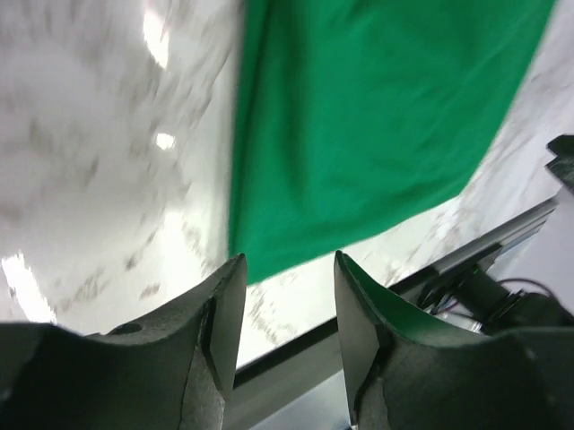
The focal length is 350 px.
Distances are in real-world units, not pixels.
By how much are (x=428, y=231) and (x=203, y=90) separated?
296 mm

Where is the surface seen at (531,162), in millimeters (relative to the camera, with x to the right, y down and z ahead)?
(294, -66, 427)

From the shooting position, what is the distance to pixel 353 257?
300 millimetres

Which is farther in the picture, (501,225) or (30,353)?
(501,225)

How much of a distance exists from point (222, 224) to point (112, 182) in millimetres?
63

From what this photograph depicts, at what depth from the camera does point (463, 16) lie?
17.9cm

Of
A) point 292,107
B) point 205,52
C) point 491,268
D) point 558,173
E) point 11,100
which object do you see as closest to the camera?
point 11,100

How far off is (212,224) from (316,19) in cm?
10.7

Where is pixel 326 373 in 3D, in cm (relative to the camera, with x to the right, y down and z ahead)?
(4.4, 19.9, 44.5)

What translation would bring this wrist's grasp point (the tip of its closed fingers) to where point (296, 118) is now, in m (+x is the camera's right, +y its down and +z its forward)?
(0.004, -0.064, 0.014)

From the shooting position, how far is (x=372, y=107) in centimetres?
18.5

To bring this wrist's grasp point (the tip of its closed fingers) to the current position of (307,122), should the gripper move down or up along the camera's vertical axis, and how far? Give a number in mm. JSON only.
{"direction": "up", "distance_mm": 63}

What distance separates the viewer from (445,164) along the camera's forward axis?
0.856ft

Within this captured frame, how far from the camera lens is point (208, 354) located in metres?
0.082

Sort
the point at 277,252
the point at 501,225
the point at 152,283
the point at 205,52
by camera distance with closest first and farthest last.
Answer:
the point at 205,52 → the point at 152,283 → the point at 277,252 → the point at 501,225

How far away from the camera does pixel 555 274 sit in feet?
2.363

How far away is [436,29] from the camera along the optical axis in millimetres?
177

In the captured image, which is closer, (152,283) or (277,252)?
(152,283)

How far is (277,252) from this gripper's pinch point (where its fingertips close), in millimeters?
66

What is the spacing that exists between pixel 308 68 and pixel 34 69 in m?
0.098

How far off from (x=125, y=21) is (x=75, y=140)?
43 millimetres

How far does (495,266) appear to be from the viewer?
651 mm

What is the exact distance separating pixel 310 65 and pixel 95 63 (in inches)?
3.22

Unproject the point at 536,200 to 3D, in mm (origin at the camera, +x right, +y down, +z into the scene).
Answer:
(392, -26, 558)

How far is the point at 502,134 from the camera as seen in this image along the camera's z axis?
1.071 feet

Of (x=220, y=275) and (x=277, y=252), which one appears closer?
(x=220, y=275)

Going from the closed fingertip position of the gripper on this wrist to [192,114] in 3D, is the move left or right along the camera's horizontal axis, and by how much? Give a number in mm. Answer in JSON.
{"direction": "left", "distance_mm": 38}
